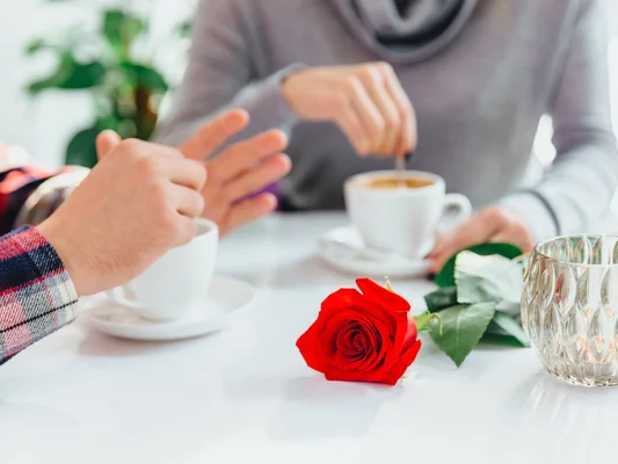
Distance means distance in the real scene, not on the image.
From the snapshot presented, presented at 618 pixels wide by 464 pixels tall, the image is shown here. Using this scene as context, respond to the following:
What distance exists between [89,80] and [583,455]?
5.91 feet

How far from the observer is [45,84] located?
215cm

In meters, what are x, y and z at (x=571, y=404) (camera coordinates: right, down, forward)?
(0.21, 0.14, 0.69)

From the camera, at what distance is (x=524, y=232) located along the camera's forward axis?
3.25ft

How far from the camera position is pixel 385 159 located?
148 cm

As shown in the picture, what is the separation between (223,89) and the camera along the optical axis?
143cm

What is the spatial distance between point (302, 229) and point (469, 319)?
0.49m

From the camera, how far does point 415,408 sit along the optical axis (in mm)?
683

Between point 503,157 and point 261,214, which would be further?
point 503,157

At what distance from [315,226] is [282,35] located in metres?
0.39

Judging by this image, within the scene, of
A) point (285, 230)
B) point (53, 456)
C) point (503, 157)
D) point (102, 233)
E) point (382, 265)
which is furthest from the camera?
point (503, 157)

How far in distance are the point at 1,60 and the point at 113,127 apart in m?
0.43

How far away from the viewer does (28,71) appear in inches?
98.5

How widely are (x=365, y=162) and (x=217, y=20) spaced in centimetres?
34

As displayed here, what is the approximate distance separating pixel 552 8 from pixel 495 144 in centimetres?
24

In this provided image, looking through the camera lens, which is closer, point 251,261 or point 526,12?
point 251,261

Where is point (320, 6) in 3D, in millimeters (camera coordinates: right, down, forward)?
(19, -374, 1447)

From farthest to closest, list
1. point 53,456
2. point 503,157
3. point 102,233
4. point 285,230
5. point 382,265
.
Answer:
point 503,157
point 285,230
point 382,265
point 102,233
point 53,456

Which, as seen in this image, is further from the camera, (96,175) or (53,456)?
(96,175)

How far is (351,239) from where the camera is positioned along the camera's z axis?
3.77 ft

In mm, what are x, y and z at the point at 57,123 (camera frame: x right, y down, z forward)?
(-756, -326, 2626)

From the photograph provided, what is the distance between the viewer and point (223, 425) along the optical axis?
0.67 m

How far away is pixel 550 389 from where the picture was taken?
72cm
